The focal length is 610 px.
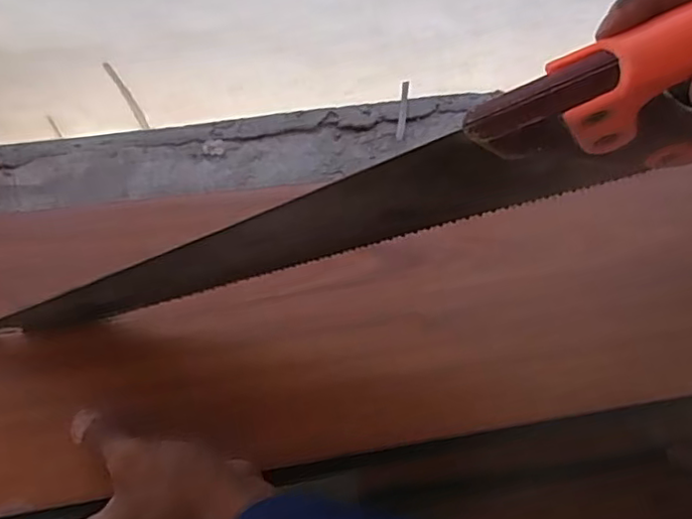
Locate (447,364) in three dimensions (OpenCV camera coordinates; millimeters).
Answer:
(70, 71, 415)

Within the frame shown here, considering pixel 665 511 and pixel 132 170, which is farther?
pixel 132 170

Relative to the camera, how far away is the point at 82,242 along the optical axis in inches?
17.74

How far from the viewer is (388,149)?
0.580m

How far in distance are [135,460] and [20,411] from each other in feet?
0.340

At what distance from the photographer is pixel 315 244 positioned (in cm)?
35.9

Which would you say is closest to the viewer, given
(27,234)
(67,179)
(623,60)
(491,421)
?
(623,60)

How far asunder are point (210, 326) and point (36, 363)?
0.107 m

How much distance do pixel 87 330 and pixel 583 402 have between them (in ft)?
1.089

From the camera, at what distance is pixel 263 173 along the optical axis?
0.582 m

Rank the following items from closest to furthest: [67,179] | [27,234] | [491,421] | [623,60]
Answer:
1. [623,60]
2. [491,421]
3. [27,234]
4. [67,179]

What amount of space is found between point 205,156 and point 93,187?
0.103 meters

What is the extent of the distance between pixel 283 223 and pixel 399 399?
15.5cm

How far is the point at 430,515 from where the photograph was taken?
460 millimetres

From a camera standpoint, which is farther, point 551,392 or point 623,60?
point 551,392

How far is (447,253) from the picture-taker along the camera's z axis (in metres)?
0.442

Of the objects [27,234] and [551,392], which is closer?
[551,392]

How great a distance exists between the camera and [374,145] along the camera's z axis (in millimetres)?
582

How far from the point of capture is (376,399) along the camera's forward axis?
404 millimetres

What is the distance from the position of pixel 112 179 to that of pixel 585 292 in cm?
42.4

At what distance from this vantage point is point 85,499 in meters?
0.380

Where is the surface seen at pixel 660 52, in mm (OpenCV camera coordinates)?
(120, -79, 220)

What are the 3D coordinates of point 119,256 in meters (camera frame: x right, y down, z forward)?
(-0.157, -0.003, 0.446)
